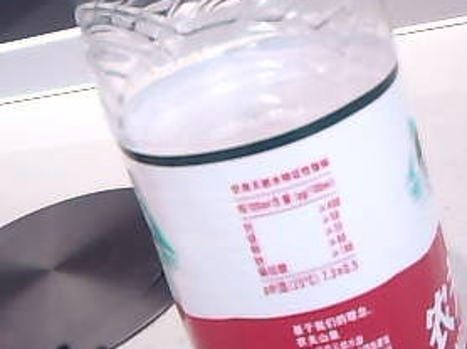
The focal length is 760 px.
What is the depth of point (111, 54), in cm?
15.3
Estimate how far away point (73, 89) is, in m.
0.703
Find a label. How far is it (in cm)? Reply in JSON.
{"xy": [303, 252], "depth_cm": 14.8}
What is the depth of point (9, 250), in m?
0.431
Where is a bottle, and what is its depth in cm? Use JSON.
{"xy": [236, 31], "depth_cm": 14.2}
